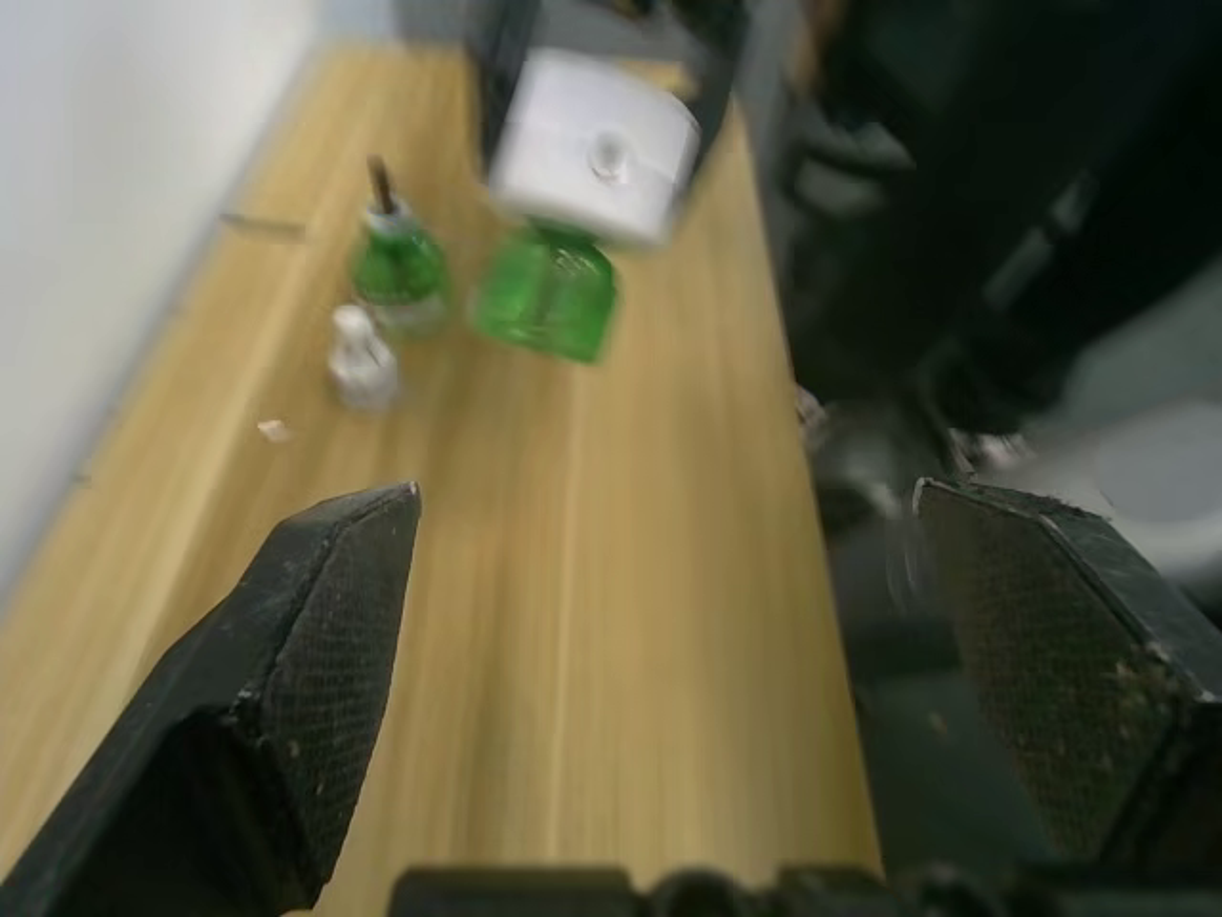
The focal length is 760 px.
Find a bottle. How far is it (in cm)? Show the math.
Pixel: (401, 277)
Opposite edges: (353, 278), (424, 230)
Size in pixels = √((424 - 353)² + (278 - 230)²) = 86 px
Real size ≈ 3.8 cm
Depth = focal length × real size / size in pixels = 760 × 3.8 / 86 = 33.6 cm
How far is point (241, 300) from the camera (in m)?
0.354
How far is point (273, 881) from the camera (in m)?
0.066
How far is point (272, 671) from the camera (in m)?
0.061
